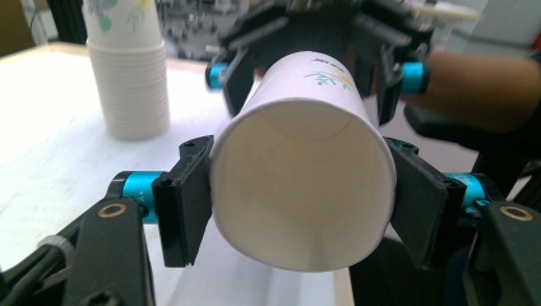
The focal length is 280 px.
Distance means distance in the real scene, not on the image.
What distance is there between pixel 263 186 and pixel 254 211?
0.047 ft

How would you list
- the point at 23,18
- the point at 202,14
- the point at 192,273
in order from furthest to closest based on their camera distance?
the point at 202,14 → the point at 23,18 → the point at 192,273

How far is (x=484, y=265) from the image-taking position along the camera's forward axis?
0.068 meters

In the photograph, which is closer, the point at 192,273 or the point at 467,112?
the point at 192,273

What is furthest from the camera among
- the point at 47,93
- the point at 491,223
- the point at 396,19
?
the point at 47,93

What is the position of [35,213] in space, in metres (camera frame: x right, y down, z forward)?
(-0.187, 0.048, 0.218)

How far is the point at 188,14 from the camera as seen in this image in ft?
10.743

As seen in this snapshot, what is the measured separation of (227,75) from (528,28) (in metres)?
3.390

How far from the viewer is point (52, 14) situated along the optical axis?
1.123 meters

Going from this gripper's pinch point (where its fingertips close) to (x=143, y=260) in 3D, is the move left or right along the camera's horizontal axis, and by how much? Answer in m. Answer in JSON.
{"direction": "left", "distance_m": 0.035}

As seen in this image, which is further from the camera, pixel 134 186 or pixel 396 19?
pixel 396 19

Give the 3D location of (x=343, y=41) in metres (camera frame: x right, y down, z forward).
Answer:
(0.048, -0.074, 0.182)

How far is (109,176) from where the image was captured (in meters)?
0.261

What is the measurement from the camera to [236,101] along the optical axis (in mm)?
157

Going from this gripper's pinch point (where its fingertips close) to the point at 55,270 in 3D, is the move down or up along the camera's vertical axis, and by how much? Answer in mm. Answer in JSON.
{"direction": "down", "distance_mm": 18}

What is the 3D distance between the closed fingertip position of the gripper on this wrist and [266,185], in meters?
0.013

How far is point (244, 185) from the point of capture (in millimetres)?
104

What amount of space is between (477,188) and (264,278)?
157 millimetres

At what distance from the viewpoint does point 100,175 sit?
0.856 ft

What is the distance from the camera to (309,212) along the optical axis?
0.110 m

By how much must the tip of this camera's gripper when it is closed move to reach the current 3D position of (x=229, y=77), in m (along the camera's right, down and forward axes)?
(-0.033, -0.049, 0.040)

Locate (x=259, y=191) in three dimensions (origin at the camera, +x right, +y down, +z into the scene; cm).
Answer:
(-0.4, 1.6, 11.1)

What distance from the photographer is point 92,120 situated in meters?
0.336

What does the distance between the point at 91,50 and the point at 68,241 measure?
26.7 centimetres

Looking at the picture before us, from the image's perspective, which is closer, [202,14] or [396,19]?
[396,19]

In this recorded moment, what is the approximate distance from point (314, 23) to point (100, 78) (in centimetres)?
22.2

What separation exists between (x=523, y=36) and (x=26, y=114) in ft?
11.399
